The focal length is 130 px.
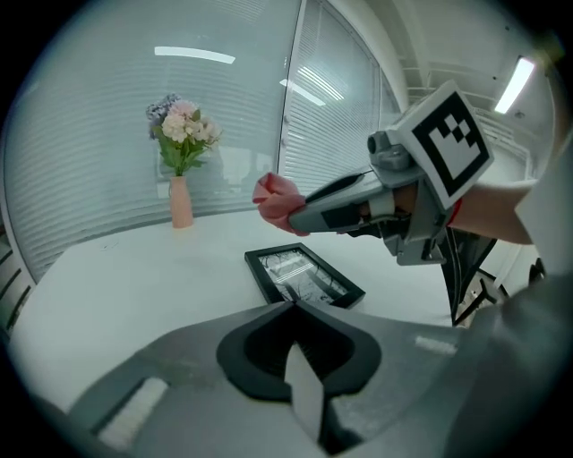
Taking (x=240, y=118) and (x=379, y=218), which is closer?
(x=379, y=218)

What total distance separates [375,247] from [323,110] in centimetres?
69.2

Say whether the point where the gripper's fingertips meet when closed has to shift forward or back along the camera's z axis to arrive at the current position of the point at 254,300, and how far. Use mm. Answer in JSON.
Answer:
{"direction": "forward", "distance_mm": 35}

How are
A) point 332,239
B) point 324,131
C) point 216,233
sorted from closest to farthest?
point 216,233 < point 332,239 < point 324,131

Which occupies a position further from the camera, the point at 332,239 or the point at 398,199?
the point at 332,239

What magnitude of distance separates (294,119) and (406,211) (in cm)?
60.4

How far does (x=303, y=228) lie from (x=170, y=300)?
0.175 meters

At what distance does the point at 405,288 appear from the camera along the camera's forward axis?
0.585 ft

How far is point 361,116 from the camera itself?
0.739m

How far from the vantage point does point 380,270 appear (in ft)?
0.734

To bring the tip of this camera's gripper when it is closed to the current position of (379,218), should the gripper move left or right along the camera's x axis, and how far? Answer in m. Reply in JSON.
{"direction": "right", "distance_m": 0.060}

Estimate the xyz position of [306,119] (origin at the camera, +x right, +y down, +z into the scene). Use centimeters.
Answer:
(7.9, -50.4, 50.6)

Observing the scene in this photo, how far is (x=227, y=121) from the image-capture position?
338mm

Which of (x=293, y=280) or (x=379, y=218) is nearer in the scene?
(x=379, y=218)

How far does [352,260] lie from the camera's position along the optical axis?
24.9 centimetres

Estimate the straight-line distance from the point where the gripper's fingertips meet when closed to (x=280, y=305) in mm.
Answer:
22

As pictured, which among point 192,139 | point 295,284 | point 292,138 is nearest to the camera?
point 295,284

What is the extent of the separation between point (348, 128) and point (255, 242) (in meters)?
0.923

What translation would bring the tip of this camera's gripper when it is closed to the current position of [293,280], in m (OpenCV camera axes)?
(-0.002, 0.014, 0.065)

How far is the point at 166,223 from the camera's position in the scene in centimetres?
31.0

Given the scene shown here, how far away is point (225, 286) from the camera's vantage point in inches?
6.11

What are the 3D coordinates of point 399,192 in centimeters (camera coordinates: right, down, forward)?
(7.6, -2.6, 7.6)

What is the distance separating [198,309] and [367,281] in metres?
0.239

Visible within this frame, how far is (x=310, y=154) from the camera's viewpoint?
1.960 feet

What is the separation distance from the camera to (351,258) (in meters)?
0.257

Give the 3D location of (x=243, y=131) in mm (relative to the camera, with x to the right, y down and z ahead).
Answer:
(-152, -338, 384)

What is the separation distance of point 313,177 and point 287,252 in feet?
1.799
